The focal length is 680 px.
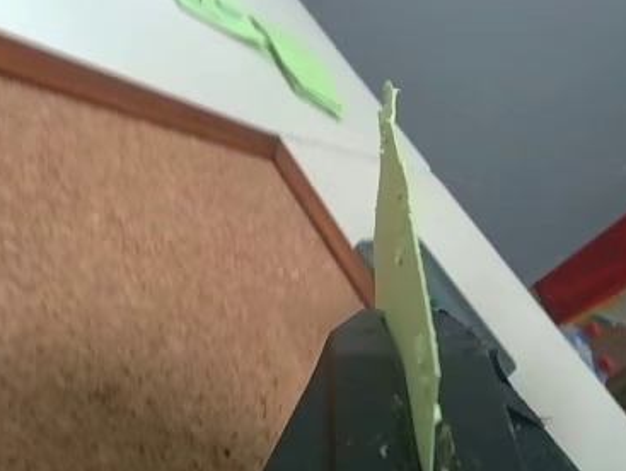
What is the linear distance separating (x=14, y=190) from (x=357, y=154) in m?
0.322

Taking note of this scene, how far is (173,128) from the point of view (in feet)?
0.829

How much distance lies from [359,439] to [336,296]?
0.193m

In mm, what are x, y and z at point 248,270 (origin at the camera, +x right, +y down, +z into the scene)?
(-21, 12, 218)

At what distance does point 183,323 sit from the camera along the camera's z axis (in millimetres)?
174

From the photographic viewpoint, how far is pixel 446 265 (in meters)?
0.450

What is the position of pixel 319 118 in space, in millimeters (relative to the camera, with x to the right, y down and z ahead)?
(5, -78, 453)

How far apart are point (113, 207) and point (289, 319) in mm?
65

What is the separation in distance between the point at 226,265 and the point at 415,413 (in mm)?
149

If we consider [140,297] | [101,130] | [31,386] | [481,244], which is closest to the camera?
[31,386]

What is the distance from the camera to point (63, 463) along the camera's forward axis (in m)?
0.120

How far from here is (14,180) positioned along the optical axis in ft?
0.539

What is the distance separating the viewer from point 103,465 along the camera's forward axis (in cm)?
12.5

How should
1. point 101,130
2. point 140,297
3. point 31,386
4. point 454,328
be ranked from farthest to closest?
point 101,130 → point 140,297 → point 31,386 → point 454,328

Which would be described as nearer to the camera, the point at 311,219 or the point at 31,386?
the point at 31,386

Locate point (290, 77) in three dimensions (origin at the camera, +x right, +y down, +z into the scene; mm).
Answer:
(-15, -105, 455)

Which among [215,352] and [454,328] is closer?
[454,328]

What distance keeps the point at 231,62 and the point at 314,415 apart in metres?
0.347

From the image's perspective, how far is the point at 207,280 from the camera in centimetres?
19.6

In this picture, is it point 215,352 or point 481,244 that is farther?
point 481,244

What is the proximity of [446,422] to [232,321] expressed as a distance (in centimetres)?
13.3

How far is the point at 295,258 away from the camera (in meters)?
0.255

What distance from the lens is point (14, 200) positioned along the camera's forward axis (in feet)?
0.522
